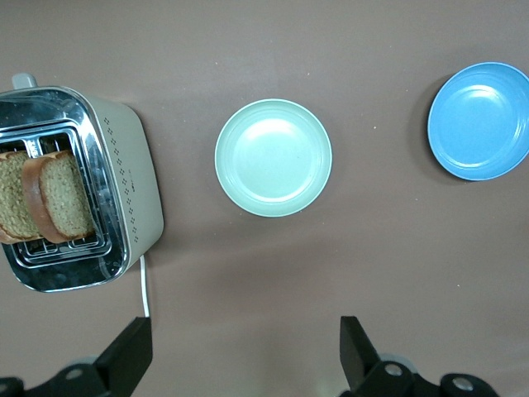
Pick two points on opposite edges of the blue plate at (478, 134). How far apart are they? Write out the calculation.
Actual size ≈ 19.6 cm
Edge pixels: (478, 64), (478, 179)
Size in pixels = 179 - 64 = 115 px
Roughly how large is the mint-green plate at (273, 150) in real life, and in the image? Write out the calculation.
Actual size ≈ 19.7 cm
Edge pixels: (273, 99), (273, 216)
Size in pixels = 216 - 99 = 117 px
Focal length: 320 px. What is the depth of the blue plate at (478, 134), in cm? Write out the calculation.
Distance from the camera = focal length · actual size / size in pixels = 320 · 19.6 / 115 = 54.5 cm
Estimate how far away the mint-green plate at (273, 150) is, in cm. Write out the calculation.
Distance from the camera = focal length · actual size / size in pixels = 320 · 19.7 / 117 = 53.9 cm
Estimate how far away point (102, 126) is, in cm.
39.0
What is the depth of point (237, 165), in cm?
55.8
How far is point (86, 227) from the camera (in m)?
0.39
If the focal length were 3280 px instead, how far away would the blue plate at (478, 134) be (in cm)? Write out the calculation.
Distance from the camera = focal length · actual size / size in pixels = 3280 · 19.6 / 115 = 559.0 cm
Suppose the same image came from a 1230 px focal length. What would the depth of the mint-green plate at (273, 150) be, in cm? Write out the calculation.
Distance from the camera = focal length · actual size / size in pixels = 1230 · 19.7 / 117 = 207.1 cm
